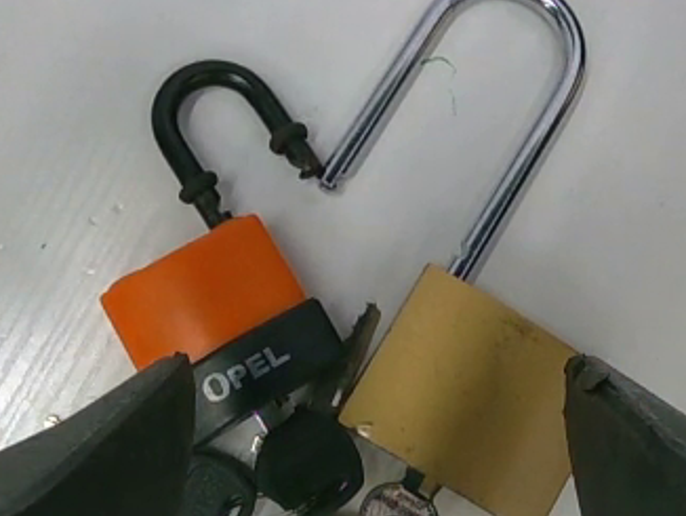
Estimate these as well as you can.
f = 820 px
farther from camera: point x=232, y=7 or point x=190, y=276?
Point x=232, y=7.

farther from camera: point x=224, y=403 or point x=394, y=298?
Point x=394, y=298.

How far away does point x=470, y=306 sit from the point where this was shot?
0.197 m.

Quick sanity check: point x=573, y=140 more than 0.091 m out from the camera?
Yes.

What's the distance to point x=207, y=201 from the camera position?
0.200 m.

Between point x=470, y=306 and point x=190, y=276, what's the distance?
0.066 m.

